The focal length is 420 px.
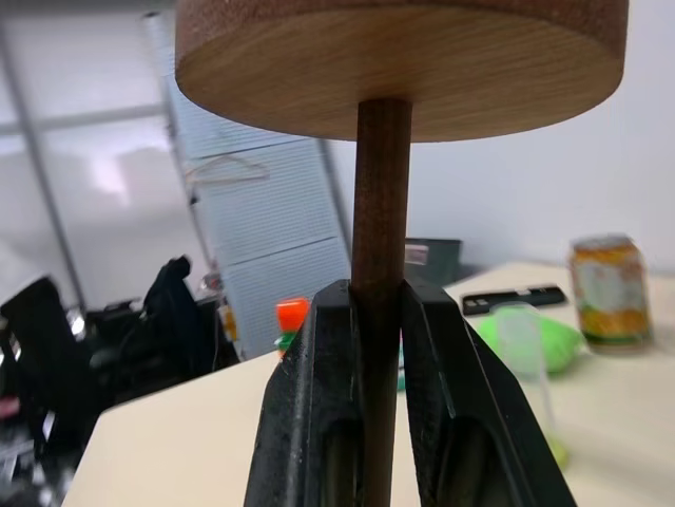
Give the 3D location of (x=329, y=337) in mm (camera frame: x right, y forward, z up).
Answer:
(-1, 72, -14)

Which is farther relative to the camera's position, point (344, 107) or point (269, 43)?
point (344, 107)

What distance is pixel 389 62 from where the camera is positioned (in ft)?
0.240

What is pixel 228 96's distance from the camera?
92 millimetres

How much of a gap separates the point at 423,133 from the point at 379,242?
0.175 ft

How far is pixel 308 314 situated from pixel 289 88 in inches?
1.85

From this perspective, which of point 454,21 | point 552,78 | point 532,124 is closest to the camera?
point 454,21

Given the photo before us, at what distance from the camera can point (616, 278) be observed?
418 mm

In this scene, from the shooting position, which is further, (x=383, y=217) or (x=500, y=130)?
(x=500, y=130)

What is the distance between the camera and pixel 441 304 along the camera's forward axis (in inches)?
3.21

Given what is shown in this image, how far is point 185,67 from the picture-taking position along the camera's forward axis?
3.04 inches

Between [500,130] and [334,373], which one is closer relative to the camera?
[334,373]

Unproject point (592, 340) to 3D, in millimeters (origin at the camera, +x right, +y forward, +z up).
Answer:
(280, 444, -93)

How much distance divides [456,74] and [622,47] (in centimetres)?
2.8

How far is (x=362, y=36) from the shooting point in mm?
62

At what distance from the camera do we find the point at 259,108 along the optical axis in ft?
0.329

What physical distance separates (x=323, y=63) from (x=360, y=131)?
0.076 ft

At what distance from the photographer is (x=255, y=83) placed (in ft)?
0.276

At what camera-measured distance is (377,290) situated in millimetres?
91

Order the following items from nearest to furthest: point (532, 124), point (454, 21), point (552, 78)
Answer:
point (454, 21), point (552, 78), point (532, 124)

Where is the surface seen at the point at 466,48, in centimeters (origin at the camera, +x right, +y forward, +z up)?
(2.1, 6.6, 3.3)

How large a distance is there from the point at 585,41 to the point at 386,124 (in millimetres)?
39

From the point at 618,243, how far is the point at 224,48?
0.478 meters
